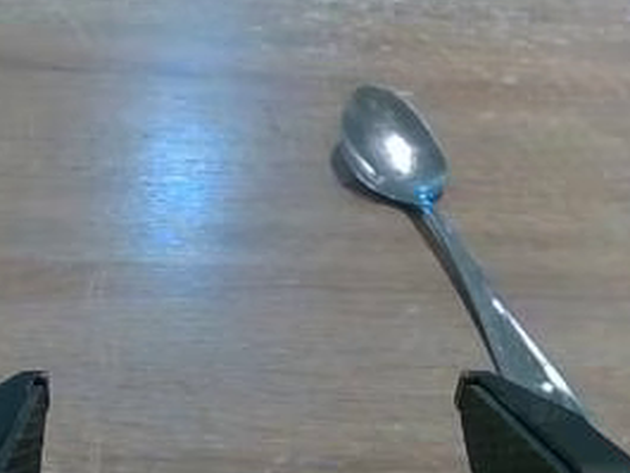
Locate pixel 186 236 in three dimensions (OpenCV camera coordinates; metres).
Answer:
(-0.043, 0.000, 0.316)

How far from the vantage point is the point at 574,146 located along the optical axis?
0.427 metres

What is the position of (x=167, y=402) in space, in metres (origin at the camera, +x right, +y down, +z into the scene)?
(-0.038, 0.042, 0.243)

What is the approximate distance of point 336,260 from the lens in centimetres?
31.7

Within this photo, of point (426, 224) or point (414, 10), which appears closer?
point (426, 224)

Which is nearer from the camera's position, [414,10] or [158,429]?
[158,429]

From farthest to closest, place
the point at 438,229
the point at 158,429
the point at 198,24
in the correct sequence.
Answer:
1. the point at 198,24
2. the point at 438,229
3. the point at 158,429

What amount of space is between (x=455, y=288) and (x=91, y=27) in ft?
0.837

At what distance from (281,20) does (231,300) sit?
0.881ft

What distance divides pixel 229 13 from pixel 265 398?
31.6 centimetres

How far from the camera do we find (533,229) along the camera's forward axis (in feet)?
1.165

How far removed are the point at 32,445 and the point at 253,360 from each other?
6.85 inches

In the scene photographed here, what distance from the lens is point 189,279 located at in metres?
0.294

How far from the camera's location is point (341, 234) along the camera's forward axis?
1.094 ft

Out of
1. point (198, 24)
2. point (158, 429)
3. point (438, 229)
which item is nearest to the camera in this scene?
point (158, 429)

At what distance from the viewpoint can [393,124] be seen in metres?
0.404

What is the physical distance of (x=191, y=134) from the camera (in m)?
0.383

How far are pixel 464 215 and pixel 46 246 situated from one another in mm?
150

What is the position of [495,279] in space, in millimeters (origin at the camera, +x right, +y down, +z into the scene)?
(56, 14, 322)

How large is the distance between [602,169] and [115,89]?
0.203 meters

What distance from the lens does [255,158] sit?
37.5 centimetres

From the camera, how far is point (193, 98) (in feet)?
1.360
